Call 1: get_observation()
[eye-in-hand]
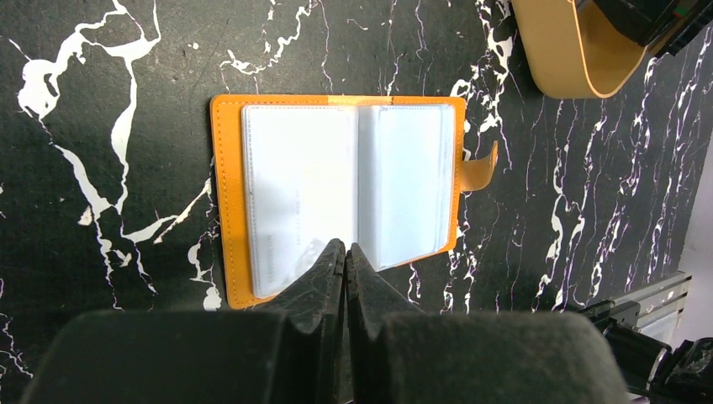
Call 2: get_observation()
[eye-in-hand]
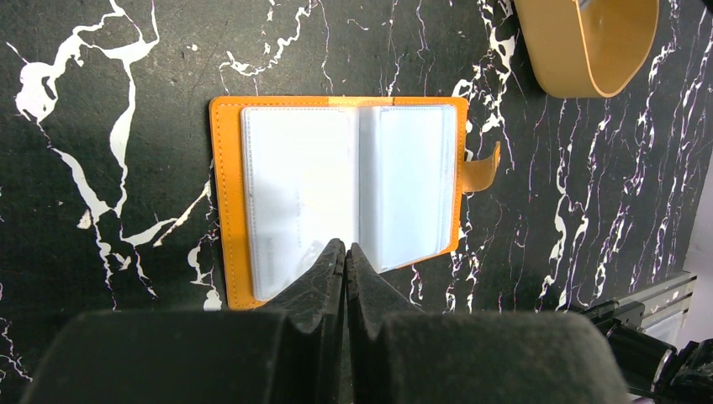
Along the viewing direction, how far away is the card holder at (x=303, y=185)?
It's about 18.0 centimetres away.

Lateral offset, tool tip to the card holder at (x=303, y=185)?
Maybe 2.1 centimetres to the left.

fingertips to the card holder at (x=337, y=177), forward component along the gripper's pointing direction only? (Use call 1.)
About 5.2 centimetres, forward only.

